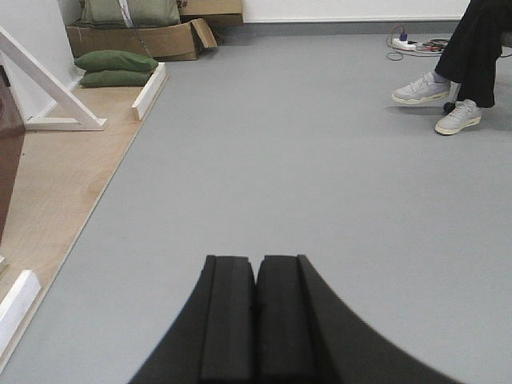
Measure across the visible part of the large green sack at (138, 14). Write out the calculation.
Actual span ≈ 63.4 cm
Edges: (82, 14), (178, 14)
Span in the image = 178 - 82 = 96 px
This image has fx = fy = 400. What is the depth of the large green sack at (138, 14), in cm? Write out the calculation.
Distance from the camera = focal length * actual span / span in the image = 400 * 63.4 / 96 = 264.2 cm
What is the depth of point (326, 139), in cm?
194.6
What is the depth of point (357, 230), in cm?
142.4
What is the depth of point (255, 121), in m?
2.114
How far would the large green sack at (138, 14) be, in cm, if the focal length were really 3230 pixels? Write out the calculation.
Distance from the camera = focal length * actual span / span in the image = 3230 * 63.4 / 96 = 2133.1 cm
